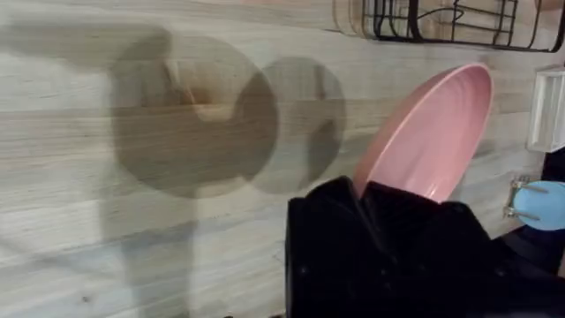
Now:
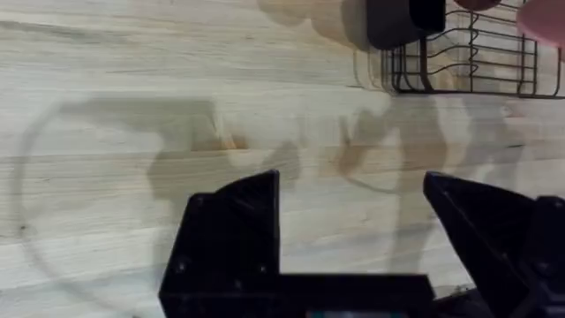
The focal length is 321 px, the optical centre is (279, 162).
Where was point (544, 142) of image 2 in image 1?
[510, 96]
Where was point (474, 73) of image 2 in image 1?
[457, 20]
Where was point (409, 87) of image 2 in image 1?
[392, 33]
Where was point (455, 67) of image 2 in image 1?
[439, 12]
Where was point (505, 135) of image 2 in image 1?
hidden
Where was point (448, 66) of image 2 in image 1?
[432, 11]
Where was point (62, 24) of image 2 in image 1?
out of view
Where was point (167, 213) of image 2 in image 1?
[114, 182]
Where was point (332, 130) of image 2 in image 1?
[306, 82]
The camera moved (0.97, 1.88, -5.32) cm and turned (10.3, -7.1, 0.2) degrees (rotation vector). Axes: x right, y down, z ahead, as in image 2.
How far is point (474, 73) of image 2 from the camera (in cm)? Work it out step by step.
In image 1: (457, 20)
Lens distortion: small
Corrected for the turn = (457, 20) rotated by (-10.3, 7.1, -0.2) degrees = (499, 76)
Shift in x = 499 − 474 = 25 px
Pixels from centre = 499 − 279 = 220 px
Depth = (focal length × move right − pixels from centre × move ahead) ÷ shift = (321 × 0.97 − 220 × (-5.32)) ÷ 25 = (311.37 − (-1170.4)) ÷ 25 = 1481.77 ÷ 25 = 59.3 cm
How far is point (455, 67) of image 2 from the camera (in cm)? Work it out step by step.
In image 1: (439, 12)
Lens distortion: small
Corrected for the turn = (439, 12) rotated by (-10.3, 7.1, -0.2) degrees = (479, 69)
Shift in x = 479 − 455 = 24 px
Pixels from centre = 479 − 279 = 200 px
Depth = (focal length × move right − pixels from centre × move ahead) ÷ shift = (321 × 0.97 − 200 × (-5.32)) ÷ 24 = (311.37 − (-1064)) ÷ 24 = 1375.37 ÷ 24 = 57.3 cm
